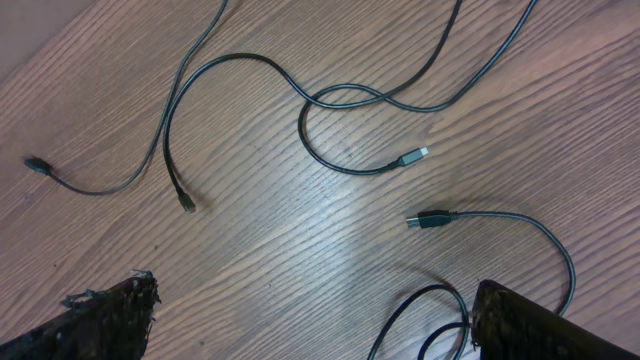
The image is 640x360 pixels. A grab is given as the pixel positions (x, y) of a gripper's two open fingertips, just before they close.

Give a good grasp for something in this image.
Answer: [[171, 191], [190, 176]]

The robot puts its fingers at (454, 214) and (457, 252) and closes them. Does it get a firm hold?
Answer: No

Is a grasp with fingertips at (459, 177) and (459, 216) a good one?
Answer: No

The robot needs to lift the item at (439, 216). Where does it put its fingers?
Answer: [[437, 198], [441, 235]]

